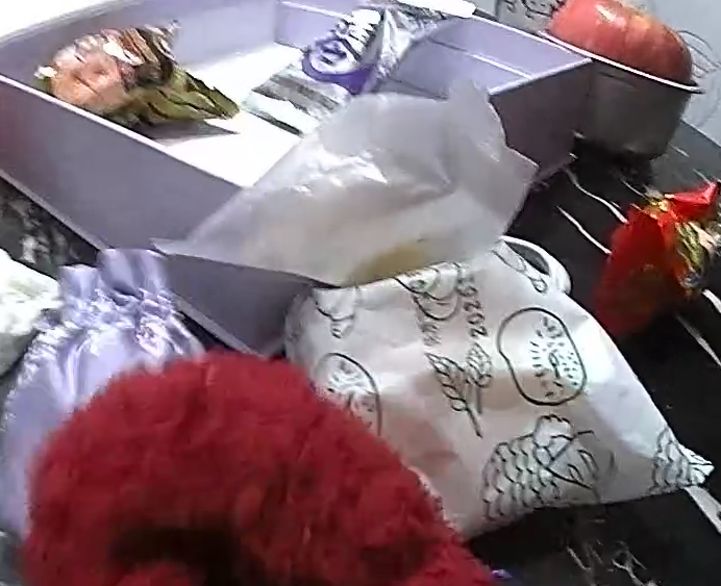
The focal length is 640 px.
Question: By how much does the camera's distance to the surface at (685, 3) exceed its distance to the surface at (701, 244)?
A: 21.0 inches B: 12.3 inches
Answer: B

Question: By how much does the camera's distance to the surface at (549, 230) exceed its distance to the surface at (72, 449)?
A: 7.2 inches B: 13.3 inches
Answer: A

Question: How far back from the lens is the surface at (81, 121)?
A: 7.6 inches B: 14.6 inches
Answer: A

Question: Range to the surface at (274, 554)?
A: 3.1 inches B: 4.8 inches
Answer: A

